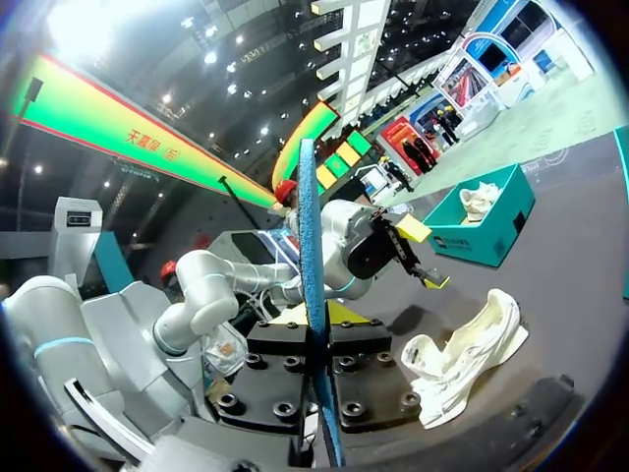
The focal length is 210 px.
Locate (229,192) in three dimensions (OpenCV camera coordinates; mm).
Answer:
(-3200, -1211, 6919)

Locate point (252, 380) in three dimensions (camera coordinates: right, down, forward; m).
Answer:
(-0.024, 0.056, 0.057)

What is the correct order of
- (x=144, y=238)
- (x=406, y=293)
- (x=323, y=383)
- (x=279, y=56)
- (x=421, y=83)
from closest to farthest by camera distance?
(x=323, y=383), (x=406, y=293), (x=279, y=56), (x=144, y=238), (x=421, y=83)

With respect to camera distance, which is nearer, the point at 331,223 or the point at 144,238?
the point at 331,223

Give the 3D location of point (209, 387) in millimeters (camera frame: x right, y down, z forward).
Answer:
(-1180, 1753, 1506)

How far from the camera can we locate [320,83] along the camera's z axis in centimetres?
598.4

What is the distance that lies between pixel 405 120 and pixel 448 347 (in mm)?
8304

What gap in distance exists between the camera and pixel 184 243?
618.9 centimetres

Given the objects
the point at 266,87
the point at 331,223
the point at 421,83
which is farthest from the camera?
the point at 421,83

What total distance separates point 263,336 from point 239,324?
93.93 inches

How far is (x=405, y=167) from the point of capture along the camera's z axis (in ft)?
22.97

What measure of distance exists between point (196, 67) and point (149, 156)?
2.69 metres

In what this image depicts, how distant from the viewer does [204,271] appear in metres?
0.44

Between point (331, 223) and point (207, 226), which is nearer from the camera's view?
point (331, 223)

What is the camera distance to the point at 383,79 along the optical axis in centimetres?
680.4

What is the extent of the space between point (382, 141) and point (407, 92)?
3.11m

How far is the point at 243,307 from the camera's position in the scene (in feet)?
6.65

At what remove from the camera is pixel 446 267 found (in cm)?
60.4

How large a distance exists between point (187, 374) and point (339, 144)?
819.0 centimetres

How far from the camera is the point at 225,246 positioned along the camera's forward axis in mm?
5332

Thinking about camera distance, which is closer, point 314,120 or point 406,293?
point 406,293

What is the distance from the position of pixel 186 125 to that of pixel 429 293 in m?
6.30

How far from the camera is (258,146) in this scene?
6.73m
